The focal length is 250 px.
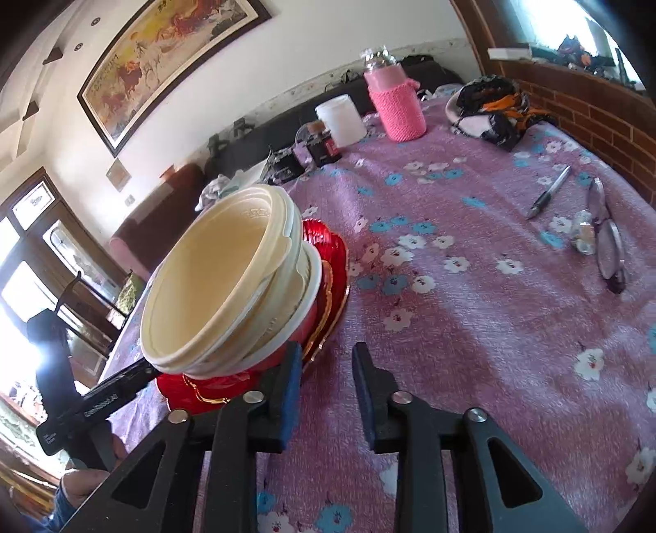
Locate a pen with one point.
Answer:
[550, 192]

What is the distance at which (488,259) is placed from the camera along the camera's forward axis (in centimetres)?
16.6

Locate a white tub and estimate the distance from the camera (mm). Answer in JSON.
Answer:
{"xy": [342, 119], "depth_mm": 455}

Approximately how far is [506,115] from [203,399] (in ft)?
1.54

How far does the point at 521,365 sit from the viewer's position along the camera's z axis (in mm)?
106

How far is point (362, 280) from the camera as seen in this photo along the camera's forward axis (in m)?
0.21

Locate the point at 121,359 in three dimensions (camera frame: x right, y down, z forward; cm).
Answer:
(-38.0, 14.3, 34.2)

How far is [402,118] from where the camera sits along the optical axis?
0.35 m

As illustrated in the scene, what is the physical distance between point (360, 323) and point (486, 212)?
0.527ft

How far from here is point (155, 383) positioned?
9.73 inches

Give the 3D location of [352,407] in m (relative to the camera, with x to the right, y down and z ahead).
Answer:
(0.018, 0.078, 0.143)

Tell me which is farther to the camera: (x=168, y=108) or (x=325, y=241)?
(x=168, y=108)

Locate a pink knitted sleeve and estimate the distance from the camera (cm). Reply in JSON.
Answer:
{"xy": [396, 104], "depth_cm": 33.5}

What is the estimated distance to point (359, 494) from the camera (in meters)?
0.10

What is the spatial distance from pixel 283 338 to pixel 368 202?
0.687 feet

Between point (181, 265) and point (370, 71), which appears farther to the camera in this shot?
point (370, 71)

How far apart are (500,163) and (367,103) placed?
1.30m

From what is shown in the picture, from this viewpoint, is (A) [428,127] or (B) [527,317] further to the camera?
(A) [428,127]

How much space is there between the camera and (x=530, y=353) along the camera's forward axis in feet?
0.35

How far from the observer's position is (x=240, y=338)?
119mm
